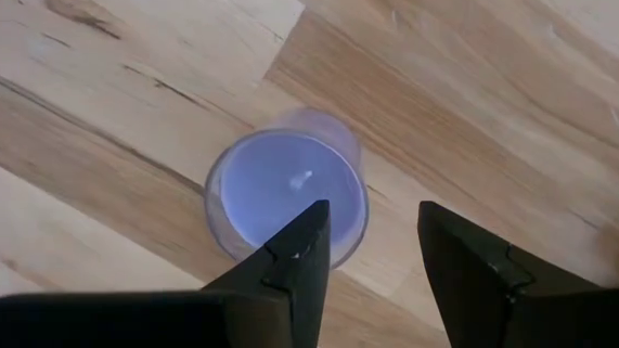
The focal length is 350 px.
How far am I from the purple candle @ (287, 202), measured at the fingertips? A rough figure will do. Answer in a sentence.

The purple candle @ (287, 202) sits 0.04m from the gripper's fingertips.

